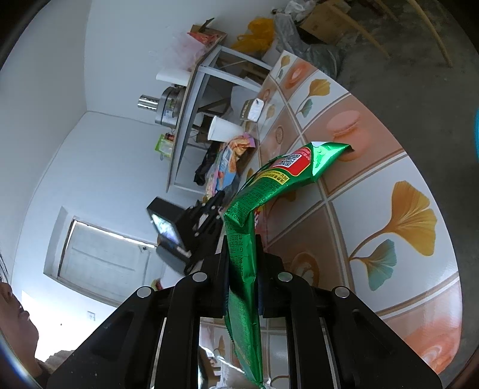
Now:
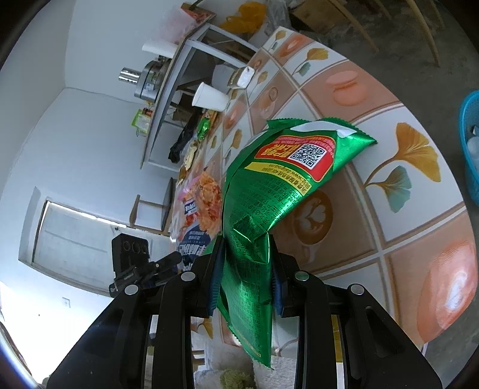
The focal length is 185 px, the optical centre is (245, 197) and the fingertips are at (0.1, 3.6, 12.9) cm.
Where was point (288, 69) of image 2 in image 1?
[292, 106]
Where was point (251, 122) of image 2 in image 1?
[261, 163]
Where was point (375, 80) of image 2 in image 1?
[378, 121]
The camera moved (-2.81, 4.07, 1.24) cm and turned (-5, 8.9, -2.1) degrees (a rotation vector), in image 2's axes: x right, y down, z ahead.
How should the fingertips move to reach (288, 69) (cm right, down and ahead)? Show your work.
Same point in image 1: (292, 106)
Lens distortion: too large to triangulate
Depth by eye ~ 22.7 cm
Right of the camera ~ 6.5 cm
Down from the camera ~ -19.5 cm
From the fingertips = (right, down, depth) - fingertips = (6.5, -19.5, 22.7) - (0.1, 3.6, 12.9) = (6.4, -23.1, 9.8) cm
Between the fingers? no
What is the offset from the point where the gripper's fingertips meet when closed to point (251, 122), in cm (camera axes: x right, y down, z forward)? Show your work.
Same point in image 1: (261, 163)
Lens distortion: too large to triangulate
Depth by eye ~ 28.2 cm
Right of the camera ~ 1.0 cm
Down from the camera ~ -12.1 cm
From the fingertips = (right, down, depth) - fingertips = (1.0, -12.1, 28.2) - (0.1, 3.6, 12.9) = (0.9, -15.7, 15.3) cm
Between the fingers? no
